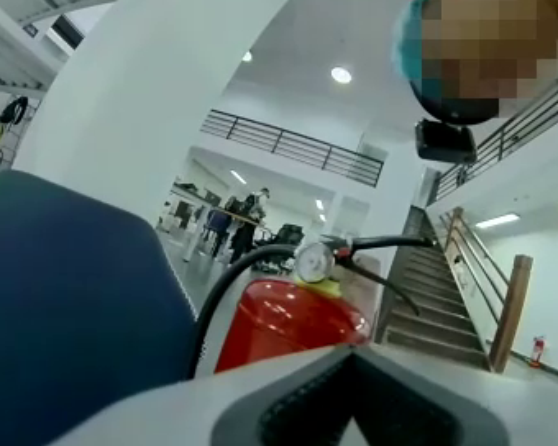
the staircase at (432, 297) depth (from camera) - 2.451 m
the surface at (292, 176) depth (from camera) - 6.070 m
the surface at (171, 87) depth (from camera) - 0.448 m
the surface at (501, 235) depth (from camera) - 3.391 m
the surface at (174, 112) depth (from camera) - 0.481 m
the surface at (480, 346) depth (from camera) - 1.803 m
